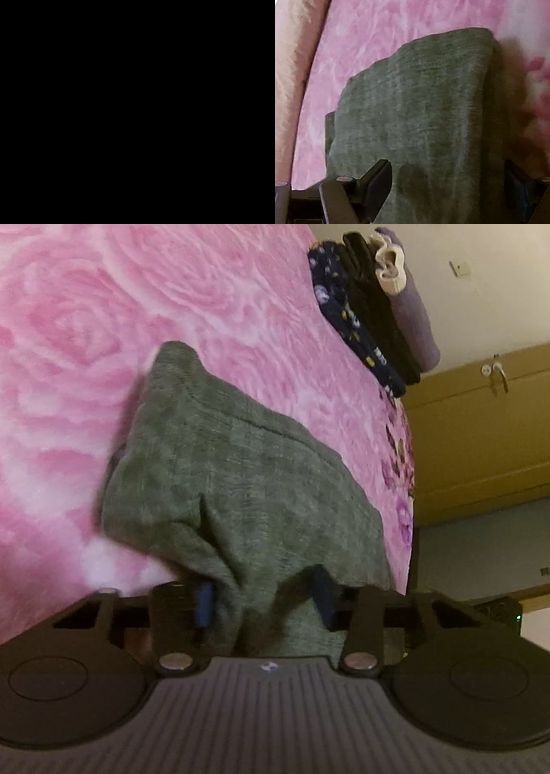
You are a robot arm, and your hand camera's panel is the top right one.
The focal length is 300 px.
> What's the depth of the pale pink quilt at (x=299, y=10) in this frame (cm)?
59.7 cm.
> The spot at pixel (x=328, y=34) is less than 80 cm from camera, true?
Yes.
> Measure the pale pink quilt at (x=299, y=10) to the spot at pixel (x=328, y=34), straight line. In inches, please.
4.1 in.
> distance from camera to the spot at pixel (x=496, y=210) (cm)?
11.4 cm.
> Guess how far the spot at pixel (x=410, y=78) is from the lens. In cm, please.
15.8 cm.
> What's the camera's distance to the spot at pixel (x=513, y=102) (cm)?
14.8 cm.
